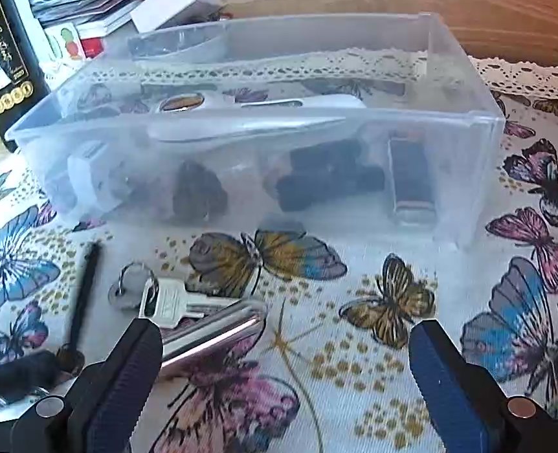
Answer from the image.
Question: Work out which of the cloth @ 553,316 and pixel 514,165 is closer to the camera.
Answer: The cloth @ 553,316

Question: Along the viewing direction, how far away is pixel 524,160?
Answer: 225 millimetres

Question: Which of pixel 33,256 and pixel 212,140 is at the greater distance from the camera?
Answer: Pixel 33,256

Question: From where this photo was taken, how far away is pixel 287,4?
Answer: 378 millimetres

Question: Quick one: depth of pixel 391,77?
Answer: 322 millimetres

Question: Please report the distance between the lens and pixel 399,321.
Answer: 163 millimetres

